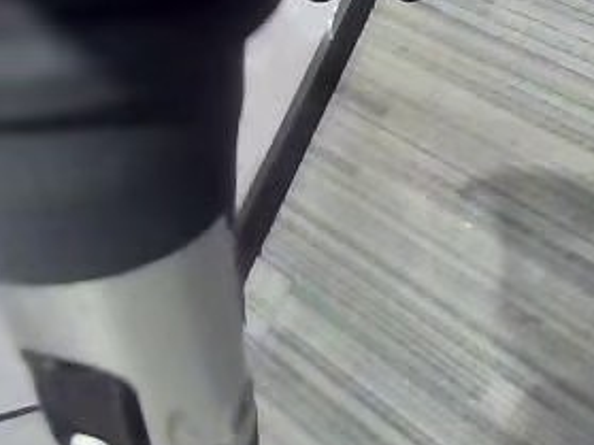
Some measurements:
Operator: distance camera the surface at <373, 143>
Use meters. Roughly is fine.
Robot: 0.73 m
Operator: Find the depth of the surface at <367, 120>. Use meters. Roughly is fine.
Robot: 0.74 m
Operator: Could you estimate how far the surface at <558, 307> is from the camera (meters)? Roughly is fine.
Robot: 0.63 m
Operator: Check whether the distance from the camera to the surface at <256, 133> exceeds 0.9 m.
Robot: no
